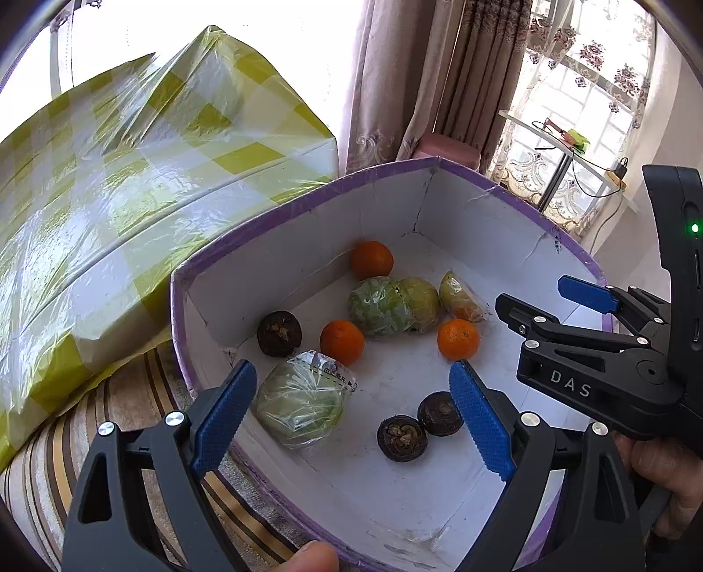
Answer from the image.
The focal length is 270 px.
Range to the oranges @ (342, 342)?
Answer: 210 millimeters
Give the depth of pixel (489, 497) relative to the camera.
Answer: 160 millimeters
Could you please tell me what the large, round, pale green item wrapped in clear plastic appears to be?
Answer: It appears to be a cabbage or a similar leafy vegetable.
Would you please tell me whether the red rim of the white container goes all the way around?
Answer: The rim of the white container is actually purple, not red.
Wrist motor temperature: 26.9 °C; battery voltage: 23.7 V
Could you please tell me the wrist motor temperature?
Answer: 26.9 °C
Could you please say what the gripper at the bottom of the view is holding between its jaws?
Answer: Nothing, its jaws are empty.
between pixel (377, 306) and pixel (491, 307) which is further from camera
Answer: pixel (491, 307)
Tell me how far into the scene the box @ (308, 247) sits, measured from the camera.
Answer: 224 millimeters
